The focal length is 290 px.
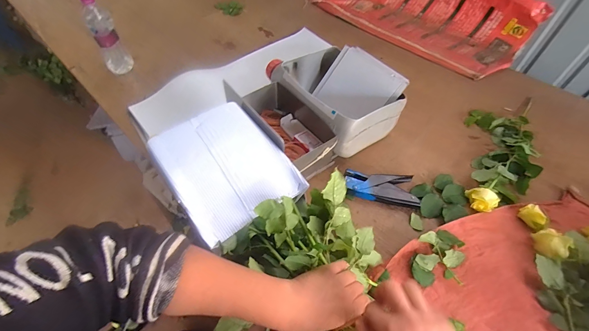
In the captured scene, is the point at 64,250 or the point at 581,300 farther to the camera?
the point at 581,300

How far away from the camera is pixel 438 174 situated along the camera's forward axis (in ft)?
2.003

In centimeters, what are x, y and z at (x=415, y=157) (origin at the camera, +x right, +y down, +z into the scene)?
(27.5, -1.9, 64.8)

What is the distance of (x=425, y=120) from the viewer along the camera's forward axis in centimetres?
70.6

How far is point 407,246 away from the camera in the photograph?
1.624 ft

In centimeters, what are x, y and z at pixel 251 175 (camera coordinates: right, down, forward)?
(-6.6, 1.5, 44.2)

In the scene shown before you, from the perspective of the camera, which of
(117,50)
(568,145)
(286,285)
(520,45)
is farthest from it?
(520,45)

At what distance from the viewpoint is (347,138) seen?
0.557m

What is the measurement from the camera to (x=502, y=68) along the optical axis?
32.46 inches

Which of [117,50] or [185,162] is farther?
[117,50]

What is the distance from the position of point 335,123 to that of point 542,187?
45.5 centimetres

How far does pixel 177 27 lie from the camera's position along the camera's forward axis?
91.5 centimetres

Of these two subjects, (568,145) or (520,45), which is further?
(520,45)

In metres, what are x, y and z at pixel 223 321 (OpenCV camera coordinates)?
(-0.101, 0.222, 0.406)

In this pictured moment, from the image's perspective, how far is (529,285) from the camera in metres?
0.481

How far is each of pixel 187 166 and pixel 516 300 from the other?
573 mm

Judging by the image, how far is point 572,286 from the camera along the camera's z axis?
457 millimetres

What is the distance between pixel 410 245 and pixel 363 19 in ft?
2.625

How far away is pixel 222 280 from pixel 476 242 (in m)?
0.467

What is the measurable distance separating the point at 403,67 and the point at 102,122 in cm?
121.6

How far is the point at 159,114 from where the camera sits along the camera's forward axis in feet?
2.574

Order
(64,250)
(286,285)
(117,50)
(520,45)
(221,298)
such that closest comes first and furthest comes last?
(64,250) < (221,298) < (286,285) < (117,50) < (520,45)

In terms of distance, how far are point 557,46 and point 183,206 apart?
1.155 metres
